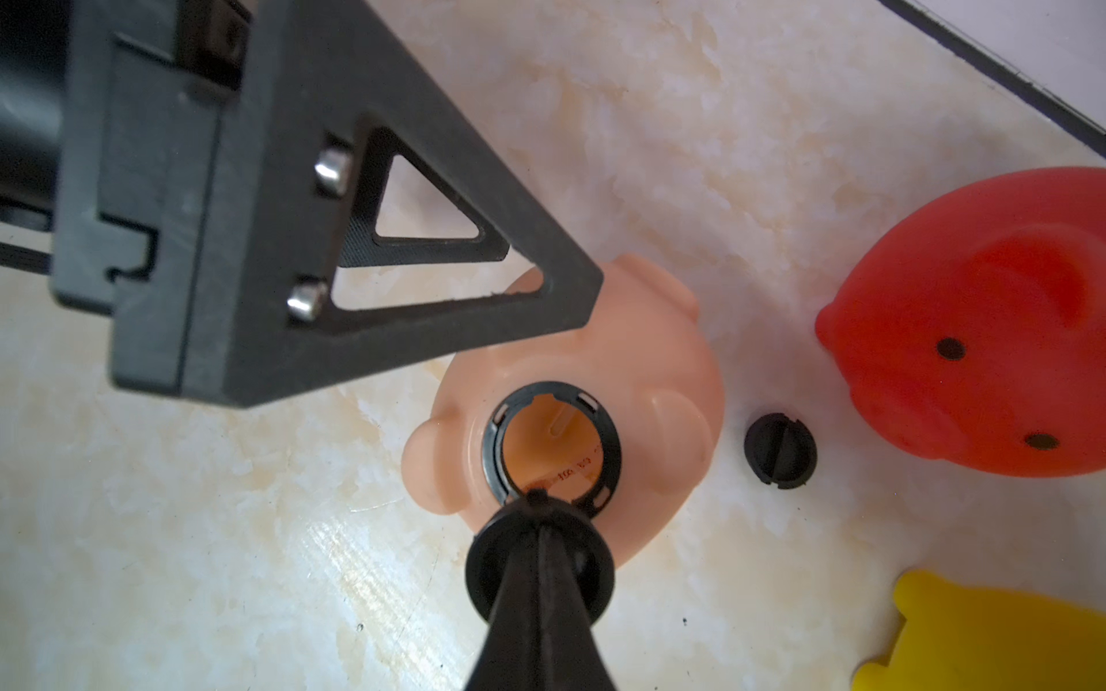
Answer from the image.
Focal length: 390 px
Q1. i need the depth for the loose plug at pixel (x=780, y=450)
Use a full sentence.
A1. Relative to the camera, the loose plug at pixel (x=780, y=450) sits at a depth of 8.0 in.

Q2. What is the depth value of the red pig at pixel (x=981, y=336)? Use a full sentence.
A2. In camera coordinates, the red pig at pixel (x=981, y=336) has a depth of 5.2 in.

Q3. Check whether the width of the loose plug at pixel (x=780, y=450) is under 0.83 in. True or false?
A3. False

